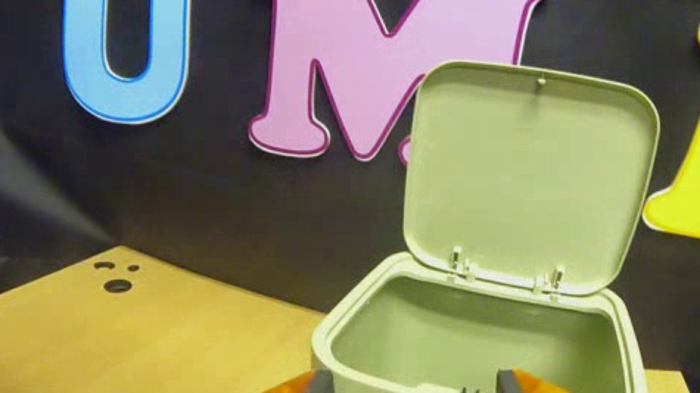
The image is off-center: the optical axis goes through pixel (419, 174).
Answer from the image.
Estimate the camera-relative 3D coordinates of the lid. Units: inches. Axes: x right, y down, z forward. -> 3.3, -1.4, 13.5
